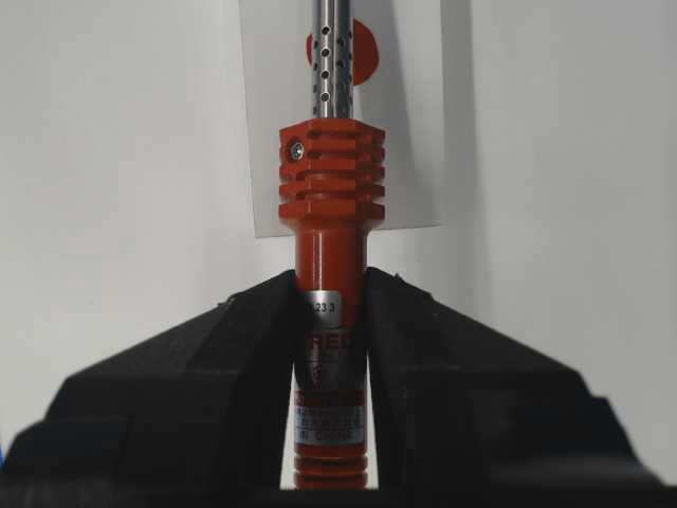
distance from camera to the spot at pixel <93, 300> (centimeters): 23
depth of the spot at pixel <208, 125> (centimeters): 22
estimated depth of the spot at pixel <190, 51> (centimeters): 22
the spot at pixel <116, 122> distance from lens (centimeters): 22
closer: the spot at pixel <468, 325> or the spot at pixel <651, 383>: spot at pixel <468, 325>
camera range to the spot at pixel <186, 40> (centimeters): 22
